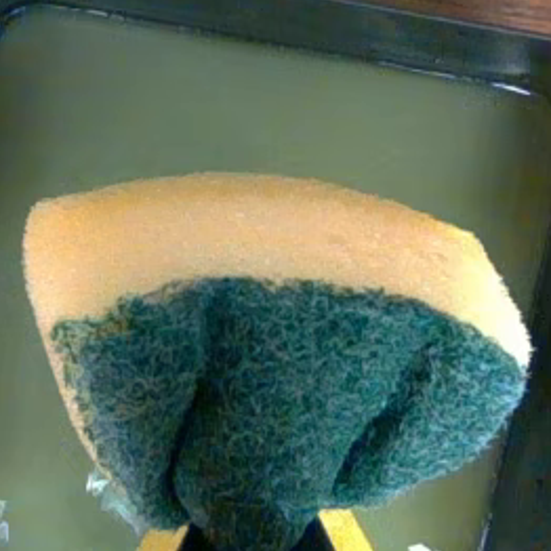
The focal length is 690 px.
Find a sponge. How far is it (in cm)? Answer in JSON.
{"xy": [282, 320], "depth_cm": 6.7}
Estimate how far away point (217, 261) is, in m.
0.066
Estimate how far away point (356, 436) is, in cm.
7.8
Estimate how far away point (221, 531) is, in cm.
7.8
